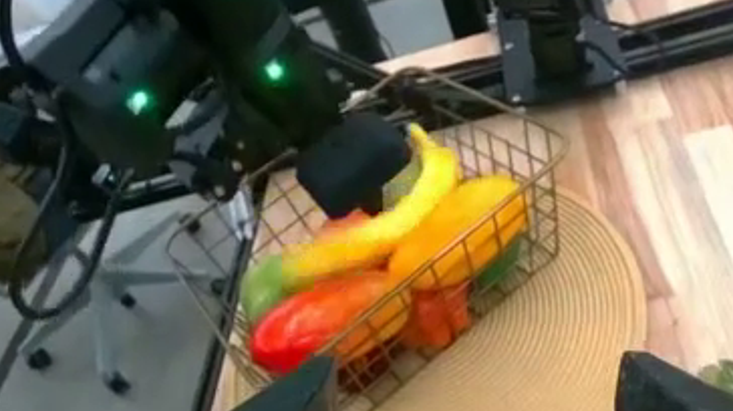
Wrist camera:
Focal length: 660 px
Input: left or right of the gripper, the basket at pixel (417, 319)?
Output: Should be left.
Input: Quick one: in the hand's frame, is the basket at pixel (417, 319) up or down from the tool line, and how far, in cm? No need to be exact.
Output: It's 15 centimeters down in the gripper's frame.
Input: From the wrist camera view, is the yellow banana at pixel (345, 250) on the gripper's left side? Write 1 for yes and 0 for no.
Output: 1
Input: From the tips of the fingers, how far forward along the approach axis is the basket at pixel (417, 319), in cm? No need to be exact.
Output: It's 36 centimeters.
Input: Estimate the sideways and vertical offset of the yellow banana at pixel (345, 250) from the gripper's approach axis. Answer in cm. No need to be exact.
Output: It's 7 centimeters left and 11 centimeters down.
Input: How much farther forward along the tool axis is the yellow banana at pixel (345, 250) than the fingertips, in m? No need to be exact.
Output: The yellow banana at pixel (345, 250): 0.38 meters.
